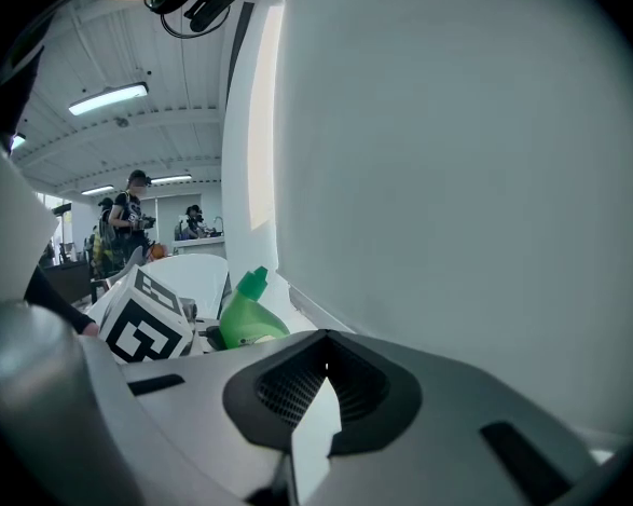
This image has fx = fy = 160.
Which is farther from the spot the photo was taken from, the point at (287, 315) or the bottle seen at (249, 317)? the point at (287, 315)
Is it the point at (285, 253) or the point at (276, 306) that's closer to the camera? the point at (285, 253)
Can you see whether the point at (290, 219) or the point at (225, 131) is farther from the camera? the point at (225, 131)
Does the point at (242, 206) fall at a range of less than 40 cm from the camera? no
